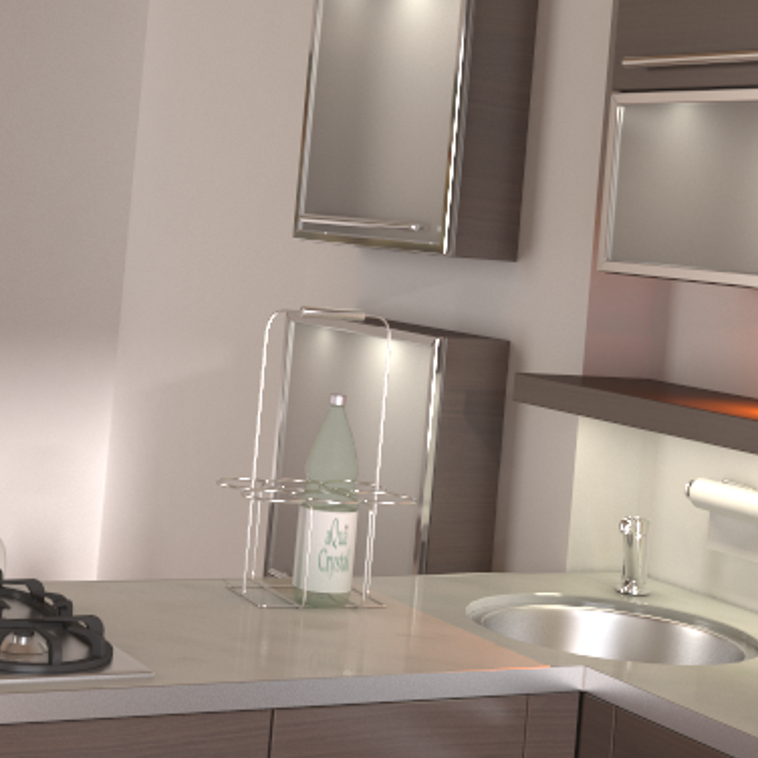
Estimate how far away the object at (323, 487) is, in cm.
275.1
